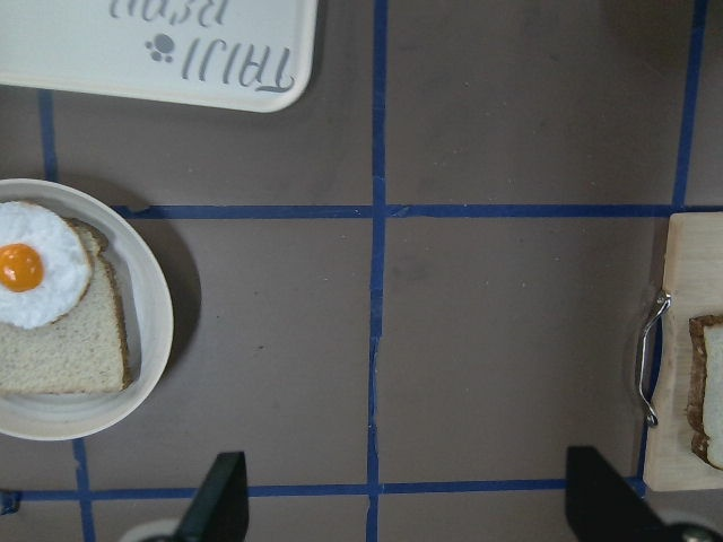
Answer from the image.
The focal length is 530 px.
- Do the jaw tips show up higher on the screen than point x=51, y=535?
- Yes.
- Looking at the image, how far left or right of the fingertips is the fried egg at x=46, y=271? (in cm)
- Approximately 24.0 cm left.
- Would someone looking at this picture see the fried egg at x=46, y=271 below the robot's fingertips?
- No.
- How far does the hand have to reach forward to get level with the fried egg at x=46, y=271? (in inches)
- 8.7 in in the pointing direction.
